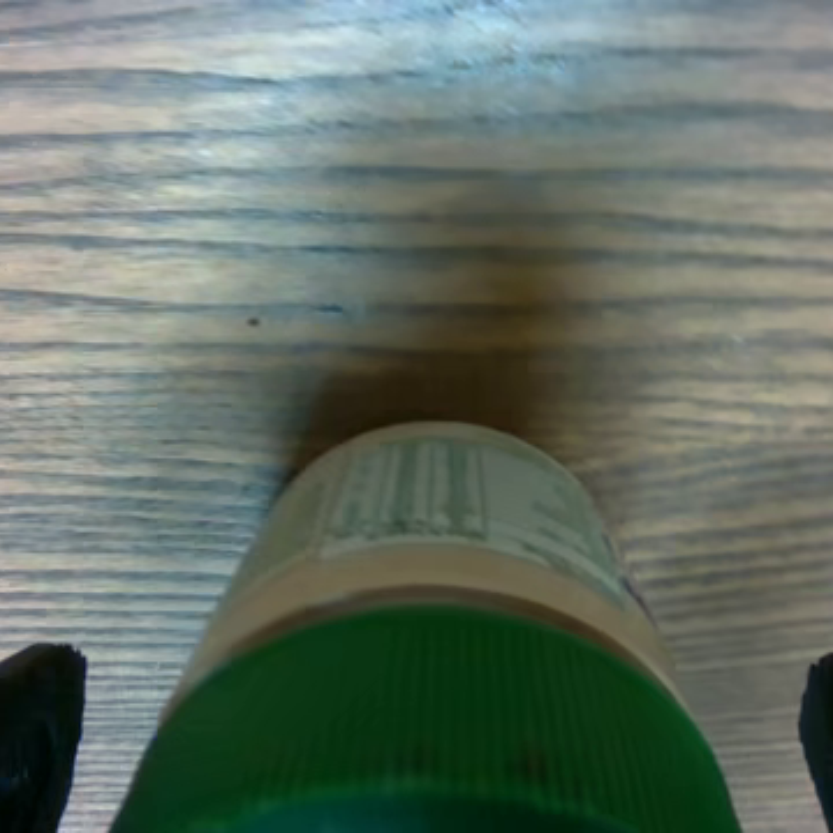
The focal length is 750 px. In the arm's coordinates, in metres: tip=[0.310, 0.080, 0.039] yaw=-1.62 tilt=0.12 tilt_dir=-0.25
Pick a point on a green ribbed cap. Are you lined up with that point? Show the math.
Green ribbed cap: pixel (415, 718)
Spot straight below the gripper: (441, 522)
Gap right in the picture ≈ -0.003 m
Gap up in the picture ≈ 0.020 m, ignoring height (the point only appears below the landing spot because of the viewpoint)
Picture right, in the arm's axes = (cos(yaw), sin(yaw)) = (cos(-1.62), sin(-1.62)) = (-0.049, -0.999)
Picture up, in the arm's axes = (-sin(yaw), cos(yaw)) = (0.999, -0.049)
Move = gap right × picture right + gap up × picture up = -0.003 × (-0.049, -0.999) + 0.020 × (0.999, -0.049) = (0.020, 0.002) m
New position = tip + move = (0.310, 0.080) + (0.020, 0.002) = (0.330, 0.082) m
Length of the move = √(0.020² + 0.002²) = 0.02010 m
Lined up (within 0.02 m)? 0.02010 ≥ 0.02, so no
